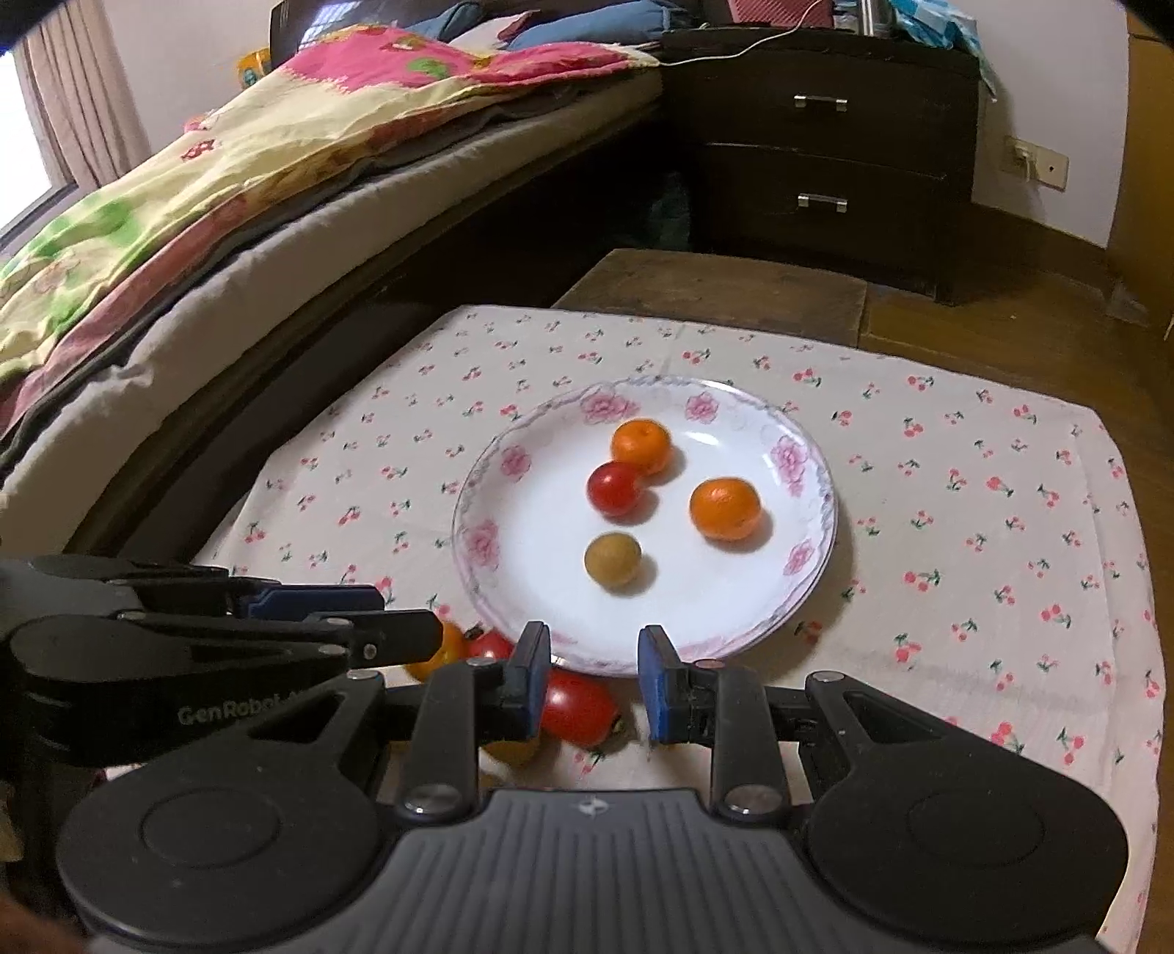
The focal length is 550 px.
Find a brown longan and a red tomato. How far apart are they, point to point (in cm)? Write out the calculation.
Brown longan: at (611, 560), depth ≈ 24.6 cm
Red tomato: at (615, 489), depth ≈ 27.5 cm
Offset across the image ≈ 3.3 cm
Depth offset = 27.5 - 24.6 = 2.9 cm
Distance = √(offset across the image² + depth offset²) = √(3.3² + 2.9²) = 4.4 cm
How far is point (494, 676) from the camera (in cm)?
10.2
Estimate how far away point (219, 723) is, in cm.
9.1
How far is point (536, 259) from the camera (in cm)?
63.2
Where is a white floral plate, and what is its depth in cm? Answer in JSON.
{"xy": [734, 632], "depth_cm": 21.5}
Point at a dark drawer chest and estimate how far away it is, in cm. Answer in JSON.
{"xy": [822, 147], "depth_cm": 74.0}
